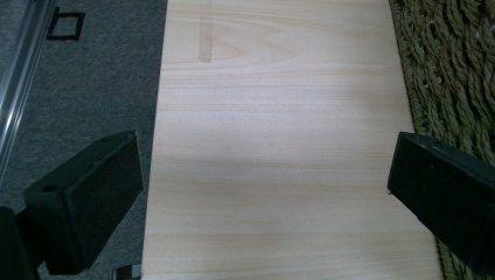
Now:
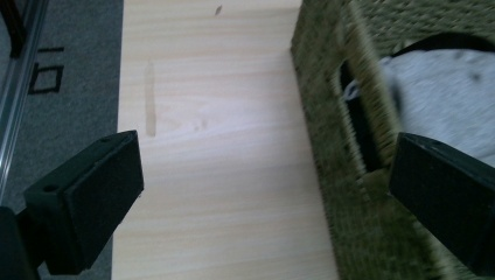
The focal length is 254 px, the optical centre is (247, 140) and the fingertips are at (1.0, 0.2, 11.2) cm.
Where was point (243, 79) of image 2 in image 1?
[326, 8]
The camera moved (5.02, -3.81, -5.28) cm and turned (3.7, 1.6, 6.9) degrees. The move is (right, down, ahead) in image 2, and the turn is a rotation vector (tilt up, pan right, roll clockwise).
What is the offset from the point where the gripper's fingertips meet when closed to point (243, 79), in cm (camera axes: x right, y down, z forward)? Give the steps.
Match in image 1: (326, 8)
Lens distortion: small
Corrected for the turn = (326, 8) rotated by (-3.7, -1.6, -6.9) degrees = (301, 21)
Shift in x = 301 - 243 = 58 px
Pixels from centre = 301 - 247 = 54 px
Depth = (focal length * move right - pixels from centre * move ahead) / shift = (254 * 5.02 - 54 * (-5.28)) / 58 = (1275.08 - (-285.12)) / 58 = 1560.2 / 58 = 26.9 cm
Right of the camera = (x - centre x) * depth / focal length = (243 - 247) * 26.9 / 254 = -0.4 cm
Down from the camera = (y - centre y) * depth / focal length = (79 - 140) * 26.9 / 254 = -6.5 cm
Offset = (right, down, depth) - fingertips = (-0.4, -6.5, 26.9) - (1.0, 0.2, 11.2) = (-1.4, -6.7, 15.7) cm
Between the fingers? no
